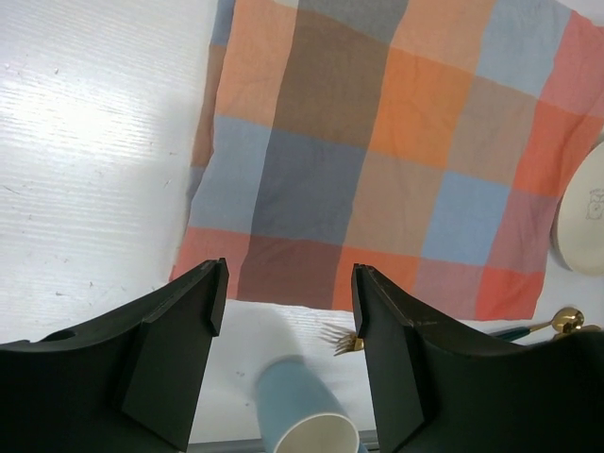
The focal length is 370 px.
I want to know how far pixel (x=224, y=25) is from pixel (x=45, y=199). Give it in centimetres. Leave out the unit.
20.3
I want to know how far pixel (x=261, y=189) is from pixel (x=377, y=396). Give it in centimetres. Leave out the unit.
26.0
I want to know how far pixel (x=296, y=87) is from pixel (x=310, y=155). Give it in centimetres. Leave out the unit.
6.2
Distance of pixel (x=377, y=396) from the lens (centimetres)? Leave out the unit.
10.8
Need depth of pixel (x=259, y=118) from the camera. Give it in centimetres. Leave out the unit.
32.6
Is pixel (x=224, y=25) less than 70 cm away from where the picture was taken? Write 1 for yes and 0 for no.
1
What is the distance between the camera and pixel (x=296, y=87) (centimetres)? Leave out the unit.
33.0
